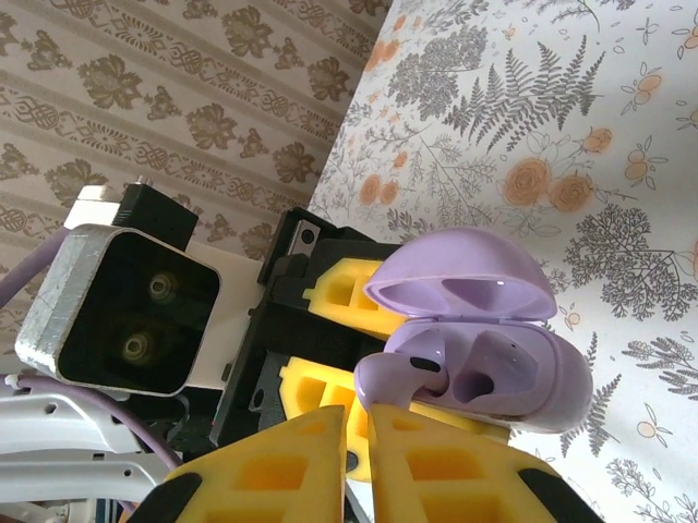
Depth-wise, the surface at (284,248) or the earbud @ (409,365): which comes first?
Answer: the earbud @ (409,365)
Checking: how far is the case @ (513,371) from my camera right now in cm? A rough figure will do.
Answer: 9 centimeters
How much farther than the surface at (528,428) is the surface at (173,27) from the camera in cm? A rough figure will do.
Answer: 46 centimeters
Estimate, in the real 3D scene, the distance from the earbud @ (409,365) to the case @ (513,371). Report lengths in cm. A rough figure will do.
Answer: 2 centimeters
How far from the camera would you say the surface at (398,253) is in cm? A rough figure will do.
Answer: 10 centimeters
